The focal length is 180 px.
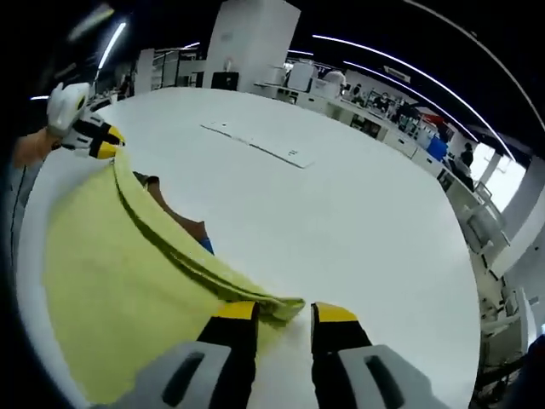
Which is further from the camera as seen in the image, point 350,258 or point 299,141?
point 299,141

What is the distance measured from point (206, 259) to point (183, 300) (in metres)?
0.04

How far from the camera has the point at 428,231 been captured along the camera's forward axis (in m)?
0.27

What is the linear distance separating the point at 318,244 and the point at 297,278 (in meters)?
0.05

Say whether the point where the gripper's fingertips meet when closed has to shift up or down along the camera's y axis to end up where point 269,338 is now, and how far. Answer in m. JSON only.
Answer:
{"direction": "down", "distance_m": 0.032}

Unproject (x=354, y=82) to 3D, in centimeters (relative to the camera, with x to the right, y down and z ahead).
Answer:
(239.8, -449.0, 426.5)

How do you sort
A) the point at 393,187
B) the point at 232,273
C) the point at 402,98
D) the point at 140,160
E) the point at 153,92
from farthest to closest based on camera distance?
1. the point at 402,98
2. the point at 153,92
3. the point at 393,187
4. the point at 140,160
5. the point at 232,273

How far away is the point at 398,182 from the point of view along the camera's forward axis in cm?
38.4

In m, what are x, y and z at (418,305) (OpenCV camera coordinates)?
(0.162, 0.102, 0.149)

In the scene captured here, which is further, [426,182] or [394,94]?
[394,94]

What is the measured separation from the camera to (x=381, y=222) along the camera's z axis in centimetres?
24.2

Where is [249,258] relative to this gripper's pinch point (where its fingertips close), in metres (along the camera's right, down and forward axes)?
(-0.039, -0.020, 0.030)

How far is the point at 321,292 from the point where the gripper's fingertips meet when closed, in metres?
0.03

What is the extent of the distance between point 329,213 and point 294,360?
0.575 feet

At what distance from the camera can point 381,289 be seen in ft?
0.52

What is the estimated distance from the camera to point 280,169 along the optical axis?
0.28 metres

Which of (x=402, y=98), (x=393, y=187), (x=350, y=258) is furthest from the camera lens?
(x=402, y=98)

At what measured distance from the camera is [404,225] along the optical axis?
0.26 metres

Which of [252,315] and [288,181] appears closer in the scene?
[252,315]

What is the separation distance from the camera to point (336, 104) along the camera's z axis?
1.69 meters

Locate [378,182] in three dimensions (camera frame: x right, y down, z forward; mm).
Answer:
(209, -78, 342)

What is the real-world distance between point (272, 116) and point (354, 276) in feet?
1.79

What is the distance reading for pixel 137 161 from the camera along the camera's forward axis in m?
0.22

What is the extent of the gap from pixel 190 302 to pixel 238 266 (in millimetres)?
53

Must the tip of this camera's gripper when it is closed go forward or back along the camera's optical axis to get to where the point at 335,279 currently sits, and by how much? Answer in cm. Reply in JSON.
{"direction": "forward", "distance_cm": 3.3}

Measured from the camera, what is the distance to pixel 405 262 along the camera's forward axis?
194mm

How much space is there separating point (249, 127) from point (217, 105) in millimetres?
303
